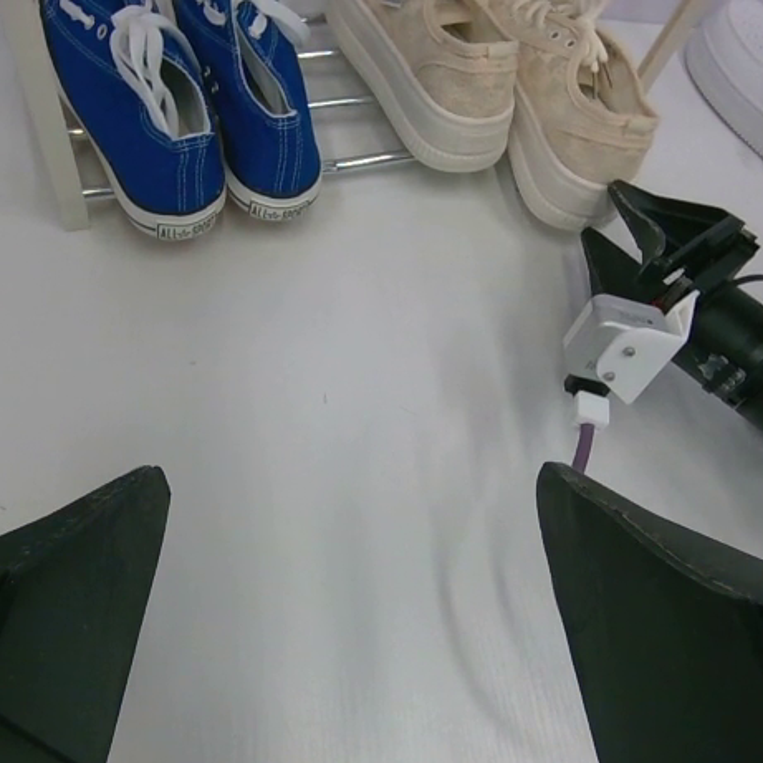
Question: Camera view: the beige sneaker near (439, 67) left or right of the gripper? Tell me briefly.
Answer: Right, I think.

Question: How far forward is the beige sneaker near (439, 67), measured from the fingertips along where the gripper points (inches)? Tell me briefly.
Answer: Estimated 14.5 inches.

